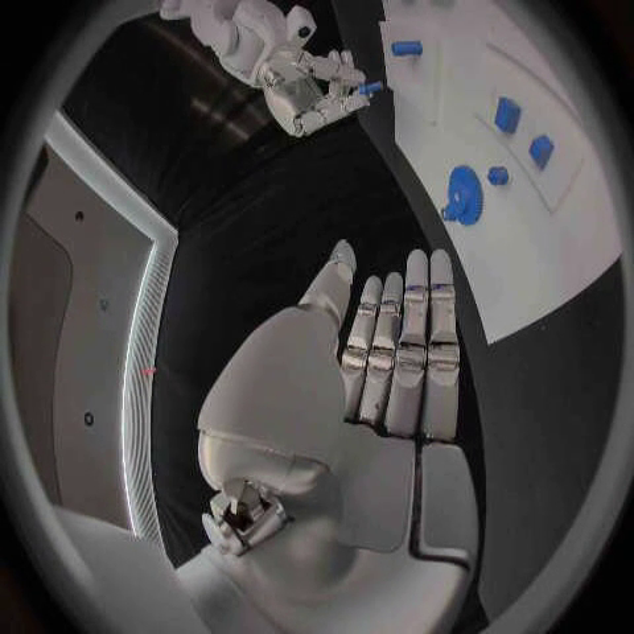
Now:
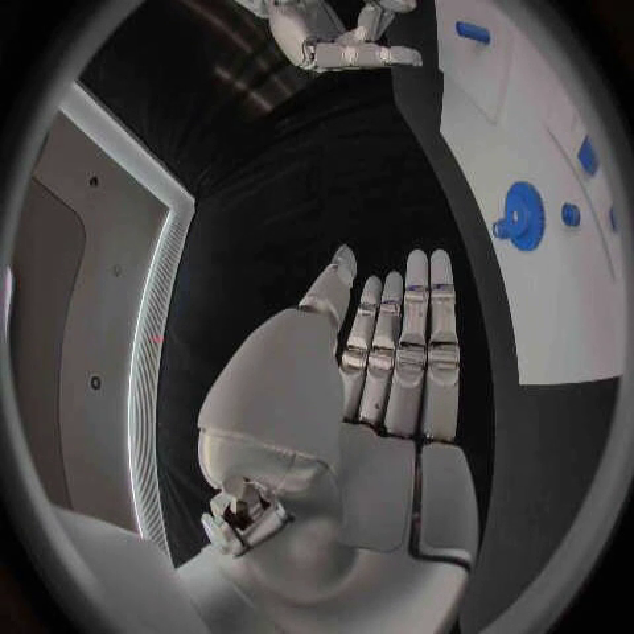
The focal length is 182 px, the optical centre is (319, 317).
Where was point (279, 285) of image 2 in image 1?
[263, 306]
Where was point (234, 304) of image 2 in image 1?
[220, 329]
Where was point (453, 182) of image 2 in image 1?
[410, 185]
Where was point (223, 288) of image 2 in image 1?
[209, 315]
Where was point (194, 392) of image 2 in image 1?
[186, 421]
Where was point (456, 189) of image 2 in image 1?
[413, 190]
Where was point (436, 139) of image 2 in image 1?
[393, 149]
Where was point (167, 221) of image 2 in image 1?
[151, 253]
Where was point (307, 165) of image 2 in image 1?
[283, 189]
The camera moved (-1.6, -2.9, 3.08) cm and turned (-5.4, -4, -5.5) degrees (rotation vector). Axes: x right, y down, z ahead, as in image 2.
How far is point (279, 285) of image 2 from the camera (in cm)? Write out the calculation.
Match in image 1: (263, 306)
Lens distortion: small
Corrected for the turn = (263, 306) rotated by (5.4, 4, 5.5) degrees = (278, 284)
Parallax in x = 278 - 279 = -1 px, too small to triangulate
Depth by eye ≈ 82.6 cm
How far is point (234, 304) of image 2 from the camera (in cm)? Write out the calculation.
Match in image 1: (220, 329)
Lens distortion: too large to triangulate
Depth by eye ≈ 92.8 cm
